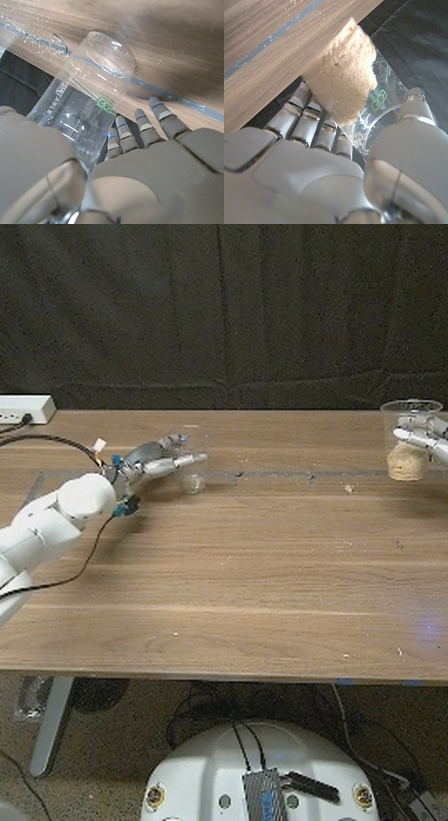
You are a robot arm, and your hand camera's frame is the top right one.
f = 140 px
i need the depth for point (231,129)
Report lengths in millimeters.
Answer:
425 millimeters
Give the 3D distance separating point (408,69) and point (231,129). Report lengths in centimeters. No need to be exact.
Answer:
74 centimeters
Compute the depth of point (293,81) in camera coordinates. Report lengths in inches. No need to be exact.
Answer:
21 inches
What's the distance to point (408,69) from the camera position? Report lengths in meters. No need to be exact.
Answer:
0.65 meters
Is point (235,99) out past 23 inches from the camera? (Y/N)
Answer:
N
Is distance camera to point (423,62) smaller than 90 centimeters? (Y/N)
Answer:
Y
